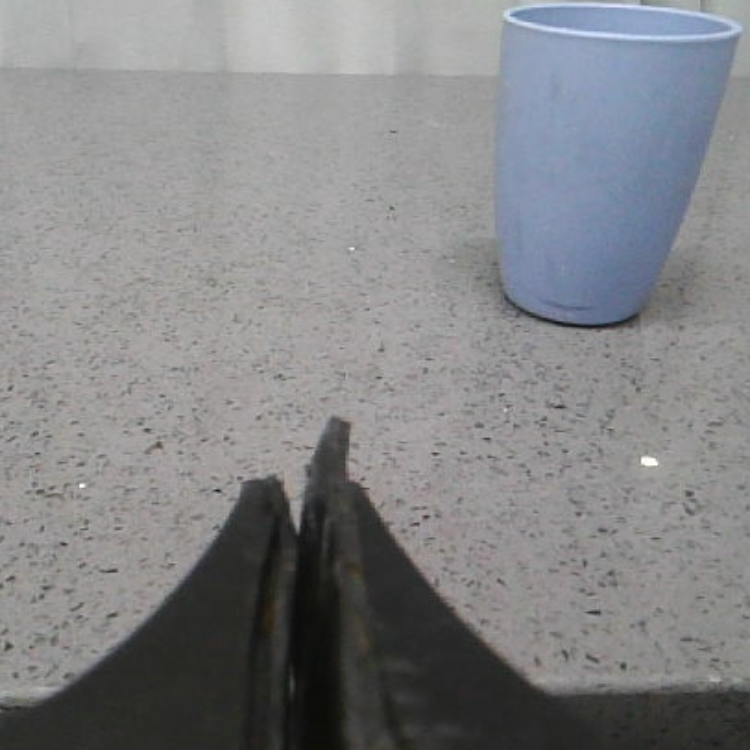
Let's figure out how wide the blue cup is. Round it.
7 cm
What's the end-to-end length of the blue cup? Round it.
12 cm
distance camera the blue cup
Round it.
29 cm
